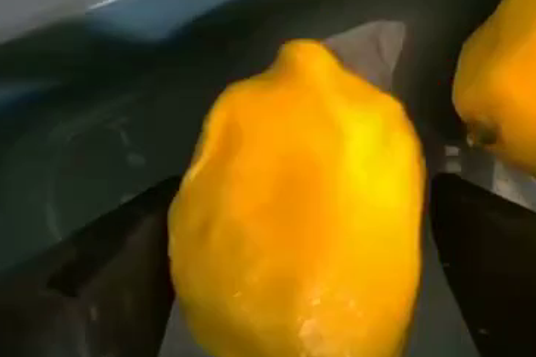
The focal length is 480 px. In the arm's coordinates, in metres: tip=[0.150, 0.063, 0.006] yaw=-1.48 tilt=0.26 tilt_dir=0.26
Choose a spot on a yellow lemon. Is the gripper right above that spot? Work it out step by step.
Yellow lemon: pixel (295, 216)
Where the gripper would land: (318, 196)
Offset right in the image ≈ -0.006 m
Offset up in the image ≈ 0.005 m, after correcting for the viewing angle (in raw pixels, the point is below the landing spot)
Image right, in the arm's axes = (cos(yaw), sin(yaw)) = (cos(-1.48), sin(-1.48)) = (0.091, -0.996)
Image up, in the arm's axes = (-sin(yaw), cos(yaw)) = (0.996, 0.091)
Move = offset right × image right + offset up × image up = -0.006 × (0.091, -0.996) + 0.005 × (0.996, 0.091) = (0.004, 0.006) m
New position = tip + move = (0.150, 0.063) + (0.004, 0.006) = (0.154, 0.069) m
Distance to move = √(0.004² + 0.006²) = 0.007 m
Lined up (within 0.02 m)? 0.007 < 0.02, so yes
